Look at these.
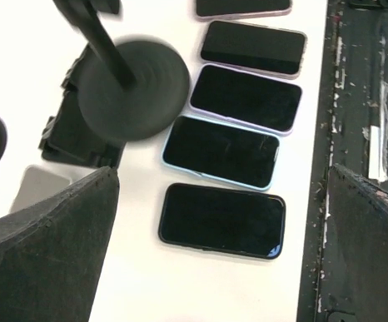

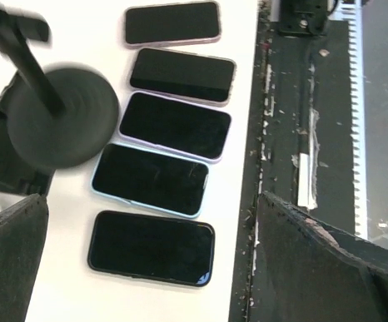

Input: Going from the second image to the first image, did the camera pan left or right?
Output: left
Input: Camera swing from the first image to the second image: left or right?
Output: right
